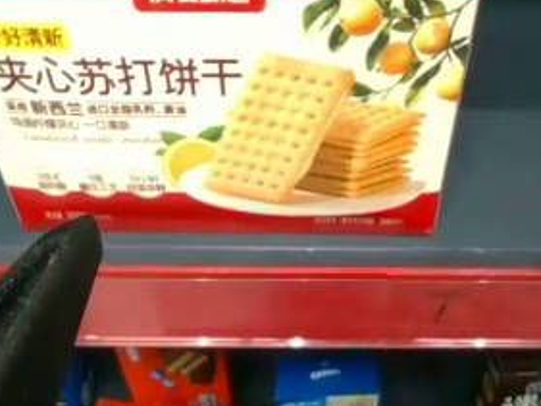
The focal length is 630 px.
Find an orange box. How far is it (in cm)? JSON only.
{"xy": [176, 378], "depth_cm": 63.6}
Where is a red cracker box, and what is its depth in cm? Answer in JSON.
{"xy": [210, 68], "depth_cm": 27.3}
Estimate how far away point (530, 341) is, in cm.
33.1
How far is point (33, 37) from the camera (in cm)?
27.0
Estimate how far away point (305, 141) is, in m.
0.297
